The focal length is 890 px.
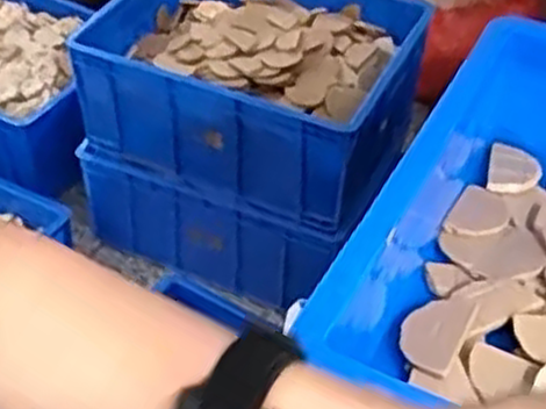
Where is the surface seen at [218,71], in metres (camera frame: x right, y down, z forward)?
(-0.094, -0.230, 1.526)

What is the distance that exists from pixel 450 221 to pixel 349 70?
0.84m

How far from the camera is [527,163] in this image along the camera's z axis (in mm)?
776

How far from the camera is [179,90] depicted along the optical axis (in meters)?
1.46

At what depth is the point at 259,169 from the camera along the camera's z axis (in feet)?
4.83

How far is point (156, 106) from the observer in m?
1.50

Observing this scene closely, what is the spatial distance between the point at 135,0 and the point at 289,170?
51.3 centimetres

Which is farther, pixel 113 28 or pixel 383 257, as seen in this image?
pixel 113 28

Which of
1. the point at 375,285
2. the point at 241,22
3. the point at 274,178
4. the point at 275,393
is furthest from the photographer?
the point at 241,22

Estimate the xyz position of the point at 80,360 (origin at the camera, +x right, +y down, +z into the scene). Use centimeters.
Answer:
(-7.0, 5.6, 31.8)

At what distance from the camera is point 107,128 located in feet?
5.23

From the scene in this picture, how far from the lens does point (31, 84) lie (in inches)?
69.98

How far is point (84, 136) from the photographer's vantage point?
5.331ft

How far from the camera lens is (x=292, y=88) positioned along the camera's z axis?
1.48m

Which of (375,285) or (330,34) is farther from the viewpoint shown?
(330,34)

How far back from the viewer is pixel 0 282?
0.33m

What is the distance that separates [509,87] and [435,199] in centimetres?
13.0

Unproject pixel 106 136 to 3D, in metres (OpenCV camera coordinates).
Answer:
(-0.305, -0.124, 1.605)

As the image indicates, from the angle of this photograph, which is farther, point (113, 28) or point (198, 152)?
point (113, 28)

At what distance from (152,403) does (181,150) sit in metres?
1.24

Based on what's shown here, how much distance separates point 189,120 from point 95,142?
0.755ft

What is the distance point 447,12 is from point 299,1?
518 millimetres

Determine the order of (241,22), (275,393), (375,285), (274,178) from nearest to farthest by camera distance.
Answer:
1. (275,393)
2. (375,285)
3. (274,178)
4. (241,22)
